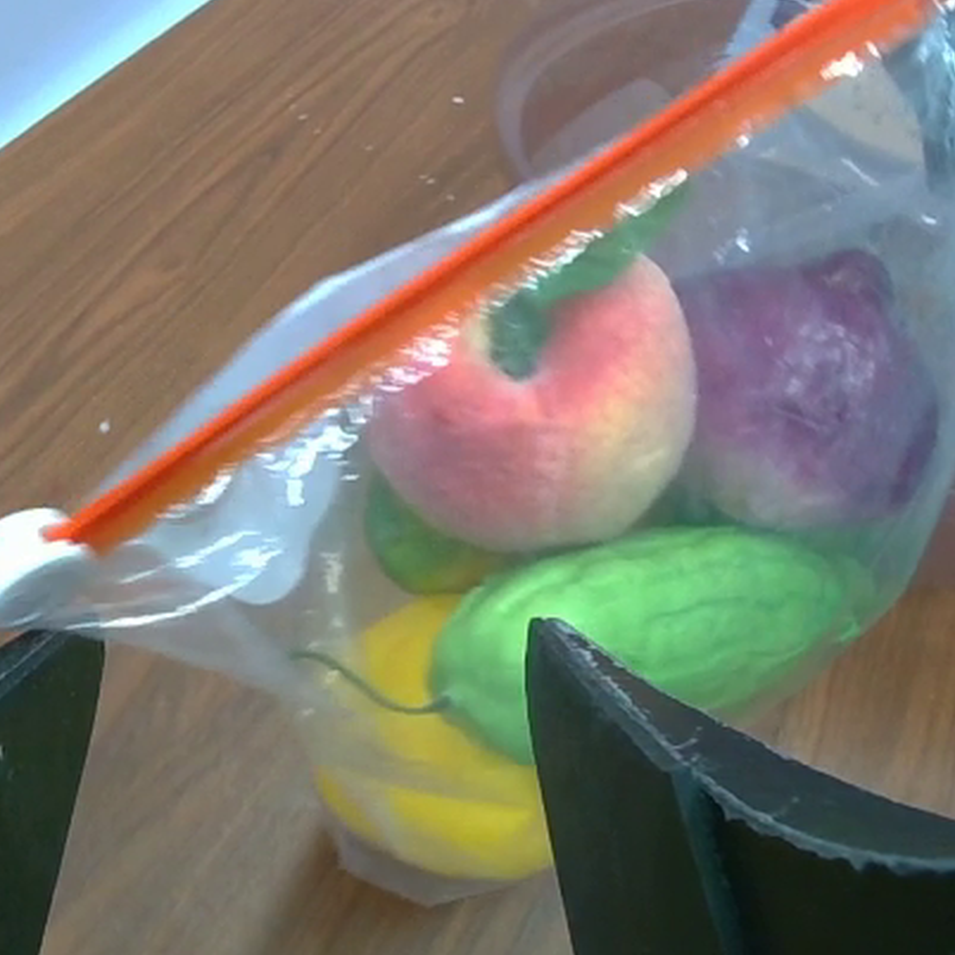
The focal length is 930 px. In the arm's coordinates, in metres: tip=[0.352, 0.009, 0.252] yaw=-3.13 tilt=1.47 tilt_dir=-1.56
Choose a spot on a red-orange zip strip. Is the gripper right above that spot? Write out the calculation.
Red-orange zip strip: pixel (887, 3)
Going straight down, the gripper lands at: (336, 934)
Offset right in the picture: about 0.105 m
Offset up in the picture: about 0.103 m
Picture right, in the arm's axes = (cos(yaw), sin(yaw)) = (cos(-3.13), sin(-3.13)) = (-1.000, -0.012)
Picture up, in the arm's axes = (-sin(yaw), cos(yaw)) = (0.012, -1.000)
Move = offset right * picture right + offset up * picture up = 0.105 * (-1.000, -0.012) + 0.103 * (0.012, -1.000) = (-0.104, -0.104) m
New position = tip + move = (0.352, 0.009) + (-0.104, -0.104) = (0.248, -0.095) m
Distance to move = sqrt((-0.104)^2 + (-0.104)^2) = 0.147 m
Lined up (within 0.02 m)? 0.147 >= 0.02, so no
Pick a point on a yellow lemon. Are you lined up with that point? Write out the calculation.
Yellow lemon: pixel (459, 818)
Going straight down, the gripper lands at: (336, 934)
Offset right in the picture: about 0.032 m
Offset up in the picture: about 0.000 m
Picture right, in the arm's axes = (cos(yaw), sin(yaw)) = (cos(-3.13), sin(-3.13)) = (-1.000, -0.012)
Picture up, in the arm's axes = (-sin(yaw), cos(yaw)) = (0.012, -1.000)
Move = offset right * picture right + offset up * picture up = 0.032 * (-1.000, -0.012) + 0.000 * (0.012, -1.000) = (-0.032, 0.000) m
New position = tip + move = (0.352, 0.009) + (-0.032, 0.000) = (0.320, 0.009) m
Distance to move = sqrt((-0.032)^2 + 0.000^2) = 0.032 m
Lined up (within 0.02 m)? 0.032 >= 0.02, so no
